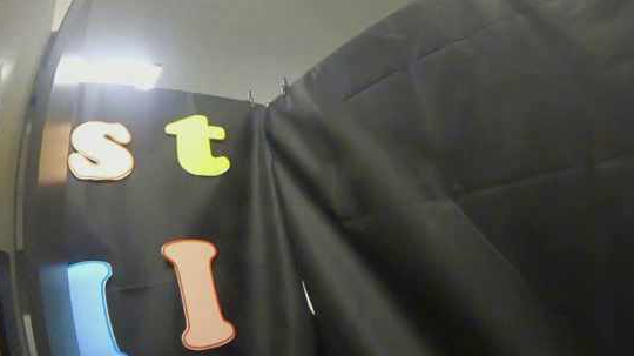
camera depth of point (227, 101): 138.0 cm.
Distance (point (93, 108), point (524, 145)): 111.3 cm.
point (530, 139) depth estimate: 61.7 cm.
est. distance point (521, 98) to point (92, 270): 97.4 cm.
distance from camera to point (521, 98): 64.3 cm.
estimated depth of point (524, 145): 62.5 cm.
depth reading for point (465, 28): 77.4 cm.
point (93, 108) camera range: 98.4 cm.
